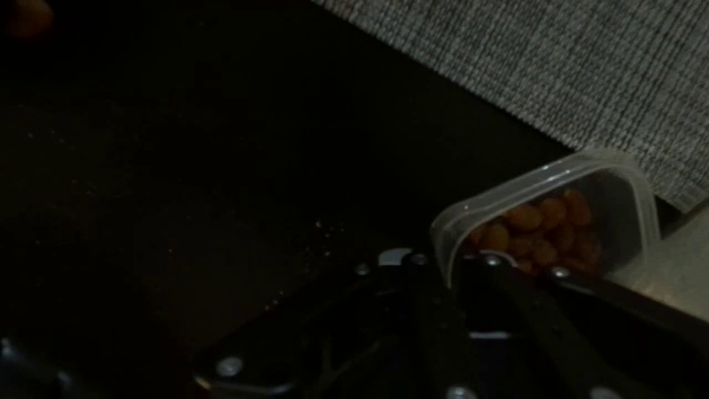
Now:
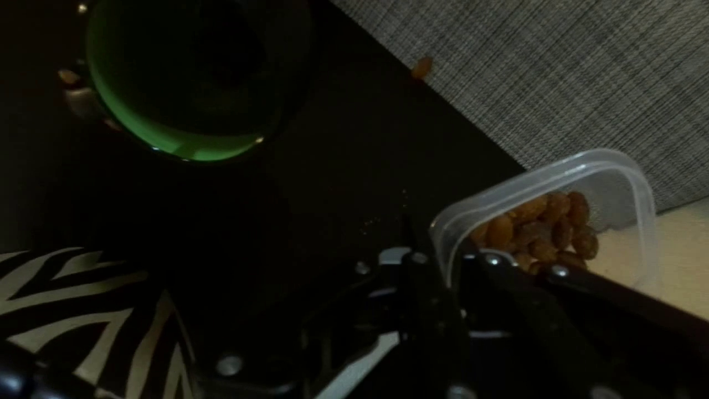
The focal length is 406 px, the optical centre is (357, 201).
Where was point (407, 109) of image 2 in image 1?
[271, 52]
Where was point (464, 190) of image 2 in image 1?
[428, 196]
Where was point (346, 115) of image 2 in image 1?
[156, 91]
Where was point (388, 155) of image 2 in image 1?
[265, 157]
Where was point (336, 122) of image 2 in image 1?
[142, 111]
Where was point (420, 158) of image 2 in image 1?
[328, 149]
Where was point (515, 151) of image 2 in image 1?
[496, 92]
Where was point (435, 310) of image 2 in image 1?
on the gripper
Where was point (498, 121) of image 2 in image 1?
[448, 41]
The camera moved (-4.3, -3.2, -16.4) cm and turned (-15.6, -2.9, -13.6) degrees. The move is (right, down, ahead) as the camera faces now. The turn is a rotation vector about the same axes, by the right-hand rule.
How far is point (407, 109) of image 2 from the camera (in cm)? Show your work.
Same point in image 1: (271, 52)
Lens distortion: small
Without the rotation = (271, 52) rotated by (15.6, 2.9, 13.6) degrees = (338, -106)
Shift in y = -106 - 109 = -215 px
Pixels from centre = -106 - 201 = -307 px
Depth = (focal length * move down - pixels from centre * move ahead) / shift = (406 * (-3.2) - (-307) * (-16.4)) / (-215) = (-1299.2 - 5034.8) / (-215) = -6334 / (-215) = 29.5 cm
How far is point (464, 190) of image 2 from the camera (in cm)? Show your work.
Same point in image 1: (428, 196)
Lens distortion: small
Without the rotation = (428, 196) rotated by (15.6, 2.9, 13.6) degrees = (465, 103)
Shift in y = 103 - 190 = -87 px
Pixels from centre = 103 - 201 = -98 px
Depth = (focal length * move down - pixels from centre * move ahead) / shift = (406 * (-3.2) - (-98) * (-16.4)) / (-87) = (-1299.2 - 1607.2) / (-87) = -2906.4 / (-87) = 33.4 cm
